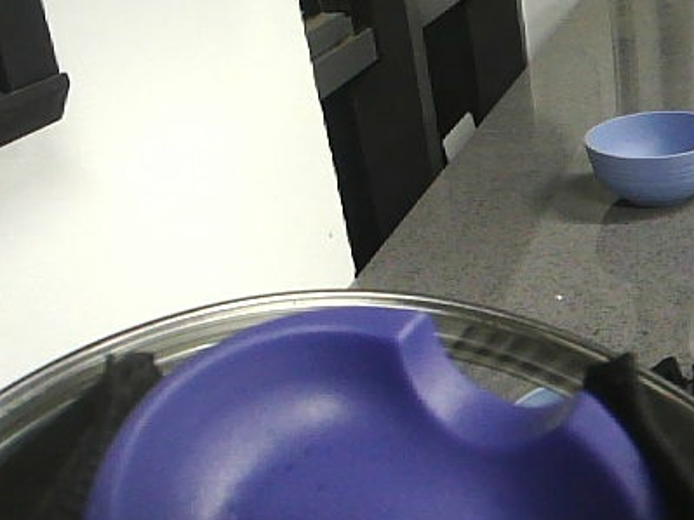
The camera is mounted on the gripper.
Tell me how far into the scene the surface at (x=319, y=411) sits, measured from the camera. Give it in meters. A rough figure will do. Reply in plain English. That's 0.10 metres.
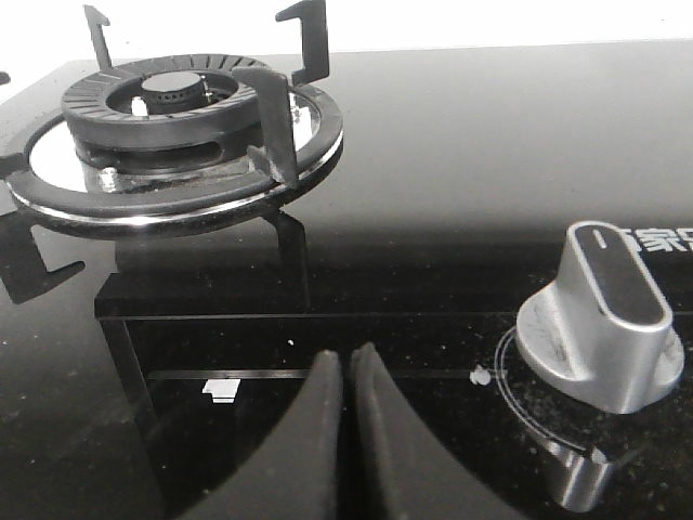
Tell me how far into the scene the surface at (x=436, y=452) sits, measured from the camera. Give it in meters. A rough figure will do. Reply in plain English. That's 0.07 metres.
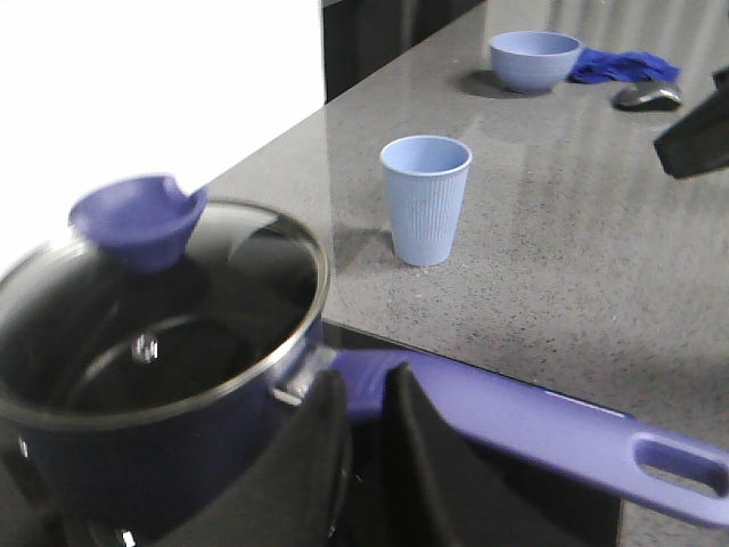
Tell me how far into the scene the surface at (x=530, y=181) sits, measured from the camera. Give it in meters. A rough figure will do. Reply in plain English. That's 0.69 metres.
